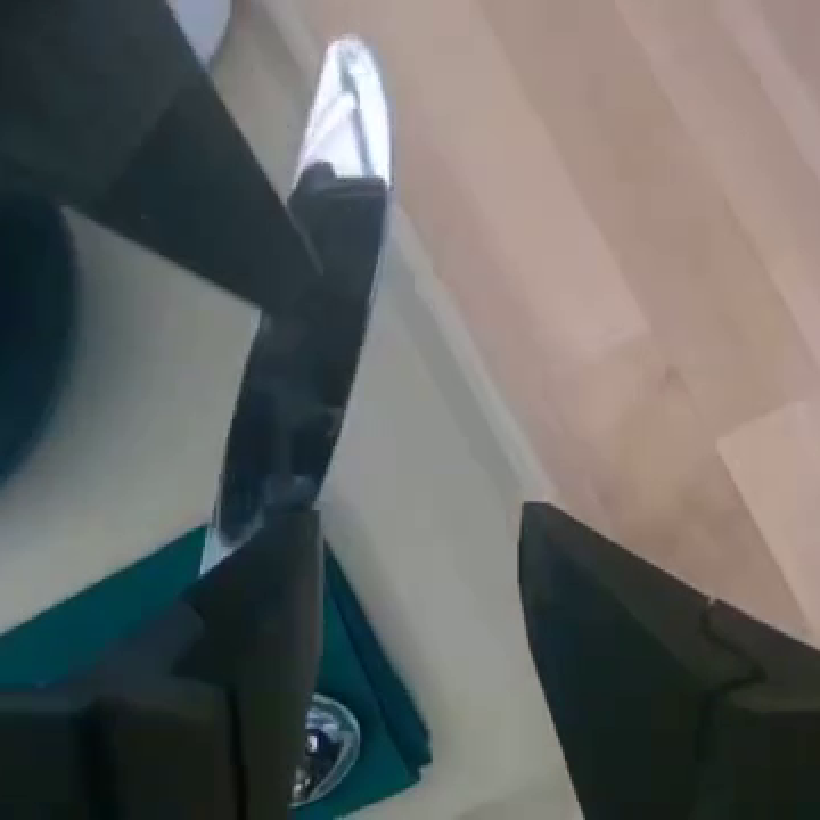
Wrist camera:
**Sighting down the gripper, is the table knife located at (294, 367) within 1.6 cm of that line?**
No.

**If we only count the gripper's forward direction, how far is the table knife located at (294, 367) from the fingertips?**
3.0 cm.

